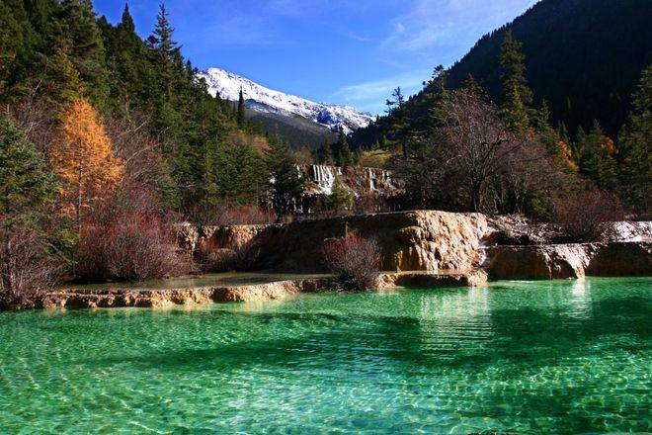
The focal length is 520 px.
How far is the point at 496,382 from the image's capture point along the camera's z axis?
19.1 ft

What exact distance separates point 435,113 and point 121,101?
22.6 m

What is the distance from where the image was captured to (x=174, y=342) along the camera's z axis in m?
8.46

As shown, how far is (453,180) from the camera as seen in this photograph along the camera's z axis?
27.4 m

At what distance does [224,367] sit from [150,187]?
22.6 metres

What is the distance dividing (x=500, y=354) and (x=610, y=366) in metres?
1.32

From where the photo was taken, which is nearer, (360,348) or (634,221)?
(360,348)

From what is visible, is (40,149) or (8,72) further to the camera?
(8,72)

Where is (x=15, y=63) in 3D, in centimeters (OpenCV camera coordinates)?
(-1836, -908, 3052)

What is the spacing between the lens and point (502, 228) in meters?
21.4

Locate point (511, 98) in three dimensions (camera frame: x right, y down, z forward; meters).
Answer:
(14.81, -9.51, 41.28)

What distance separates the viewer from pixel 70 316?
11375 millimetres

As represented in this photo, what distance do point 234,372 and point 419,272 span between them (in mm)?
10844

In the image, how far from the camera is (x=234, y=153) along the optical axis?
43.1 metres

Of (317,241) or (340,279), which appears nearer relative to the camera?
(340,279)

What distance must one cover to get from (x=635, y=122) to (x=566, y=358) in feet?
134

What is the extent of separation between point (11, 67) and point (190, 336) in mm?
28648

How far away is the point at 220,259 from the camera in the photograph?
69.9ft

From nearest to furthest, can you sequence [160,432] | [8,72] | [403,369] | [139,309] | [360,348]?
1. [160,432]
2. [403,369]
3. [360,348]
4. [139,309]
5. [8,72]

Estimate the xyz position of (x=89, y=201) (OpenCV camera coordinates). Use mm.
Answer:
(-9448, -651, 20625)

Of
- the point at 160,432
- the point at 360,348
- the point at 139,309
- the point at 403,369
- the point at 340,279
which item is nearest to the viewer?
the point at 160,432

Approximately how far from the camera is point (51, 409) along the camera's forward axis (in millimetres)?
5250

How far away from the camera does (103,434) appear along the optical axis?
4.59m
